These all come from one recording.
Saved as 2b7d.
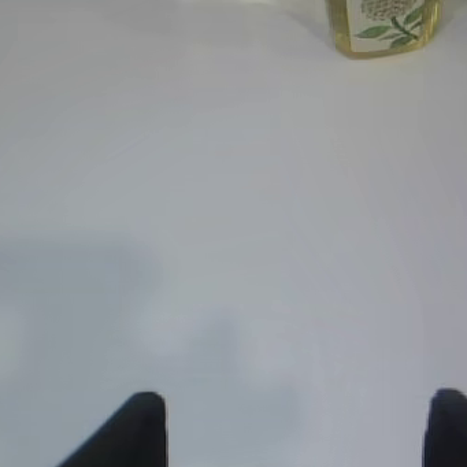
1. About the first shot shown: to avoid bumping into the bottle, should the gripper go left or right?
left
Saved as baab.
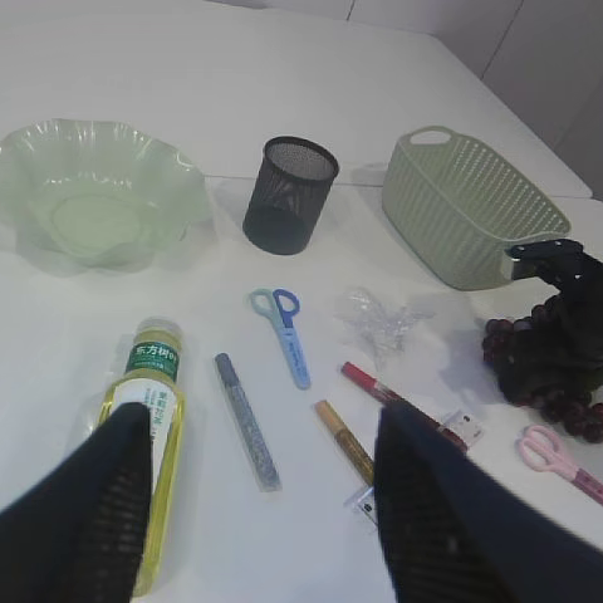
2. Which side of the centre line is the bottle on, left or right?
left
